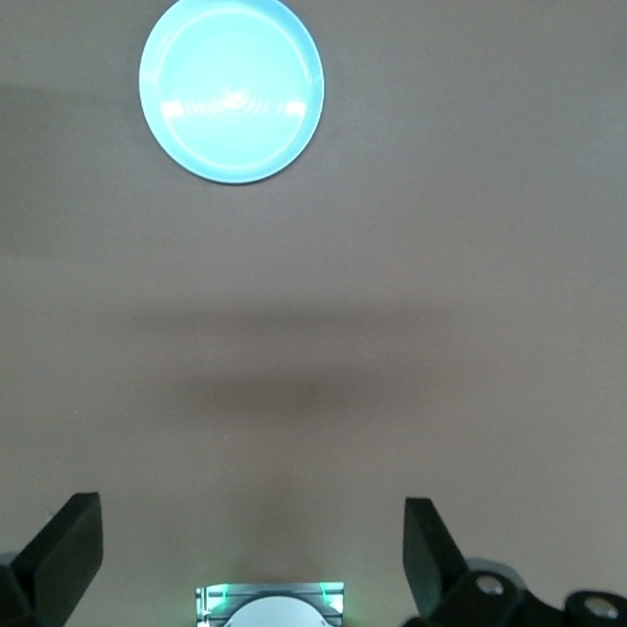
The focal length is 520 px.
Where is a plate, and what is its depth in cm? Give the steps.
Pixel: (230, 67)
Edges: (140, 92), (323, 92)
Apparent span = 323 - 140 = 183 px
True span ≈ 18.4 cm
Distance from the camera = focal length · true span / apparent span = 520 · 18.4 / 183 = 52.3 cm
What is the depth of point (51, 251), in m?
0.558
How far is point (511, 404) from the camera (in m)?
0.633
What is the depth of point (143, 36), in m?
0.515
